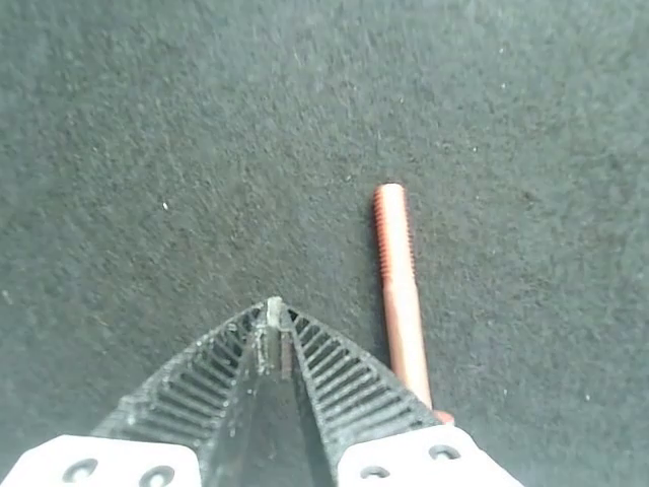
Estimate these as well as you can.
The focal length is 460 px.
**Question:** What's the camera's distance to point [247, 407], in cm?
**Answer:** Approximately 10.2 centimeters.

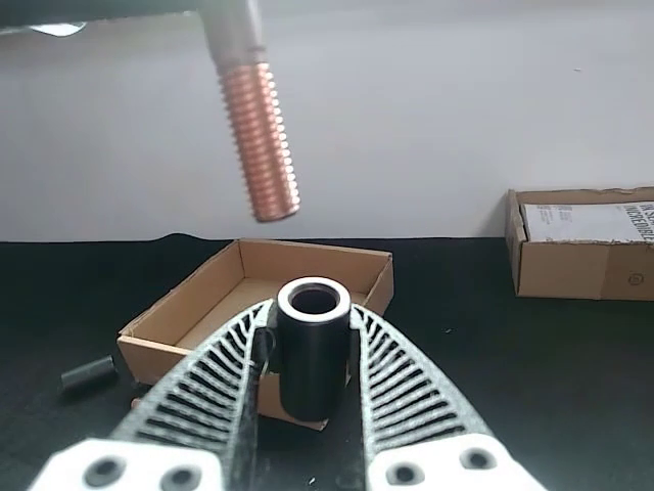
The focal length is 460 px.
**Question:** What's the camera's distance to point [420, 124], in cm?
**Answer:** Approximately 44.9 centimeters.

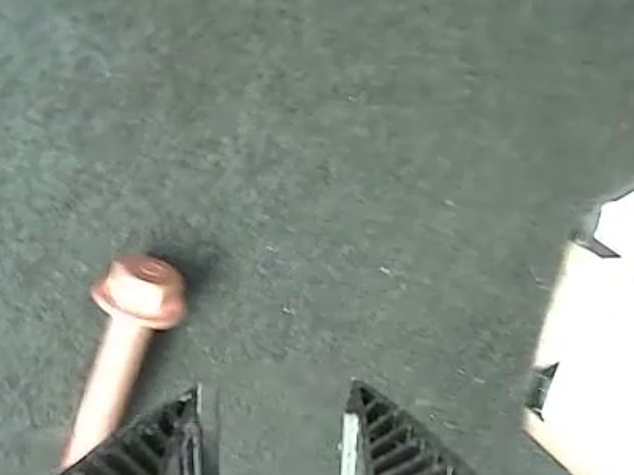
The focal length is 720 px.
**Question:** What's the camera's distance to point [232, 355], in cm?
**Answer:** Approximately 17.7 centimeters.

